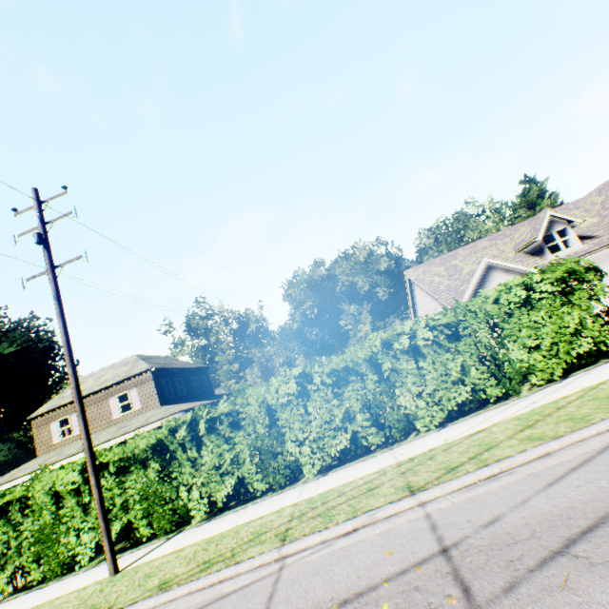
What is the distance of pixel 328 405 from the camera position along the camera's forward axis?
9.28m

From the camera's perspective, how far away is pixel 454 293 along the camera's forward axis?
66.1 ft

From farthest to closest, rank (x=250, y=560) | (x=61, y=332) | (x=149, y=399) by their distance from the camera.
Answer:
(x=149, y=399) → (x=61, y=332) → (x=250, y=560)

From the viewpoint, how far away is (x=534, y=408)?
24.3 ft

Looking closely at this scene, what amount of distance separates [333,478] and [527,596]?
5.72 m

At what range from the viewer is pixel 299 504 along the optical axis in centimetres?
743

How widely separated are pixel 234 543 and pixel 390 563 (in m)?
4.01

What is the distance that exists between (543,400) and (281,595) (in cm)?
742

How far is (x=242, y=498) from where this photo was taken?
938 centimetres

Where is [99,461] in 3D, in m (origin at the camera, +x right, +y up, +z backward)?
(-6.76, -5.16, -10.04)

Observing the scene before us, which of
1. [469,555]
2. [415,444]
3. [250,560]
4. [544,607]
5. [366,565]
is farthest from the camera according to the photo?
[415,444]

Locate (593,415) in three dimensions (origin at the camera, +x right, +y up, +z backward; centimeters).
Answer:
(562, -216, -593)

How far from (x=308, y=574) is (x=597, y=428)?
5.61 metres

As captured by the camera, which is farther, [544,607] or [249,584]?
[249,584]

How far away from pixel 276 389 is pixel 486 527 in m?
6.47

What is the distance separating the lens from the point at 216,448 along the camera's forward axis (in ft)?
31.5

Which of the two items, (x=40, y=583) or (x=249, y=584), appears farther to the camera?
(x=40, y=583)

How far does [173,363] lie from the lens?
2836 cm

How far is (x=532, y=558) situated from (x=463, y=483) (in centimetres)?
209

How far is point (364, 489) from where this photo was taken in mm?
6766

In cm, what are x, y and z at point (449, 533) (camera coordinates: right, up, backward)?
(212, -335, -445)

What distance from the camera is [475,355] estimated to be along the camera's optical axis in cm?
914

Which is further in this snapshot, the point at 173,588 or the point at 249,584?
the point at 173,588
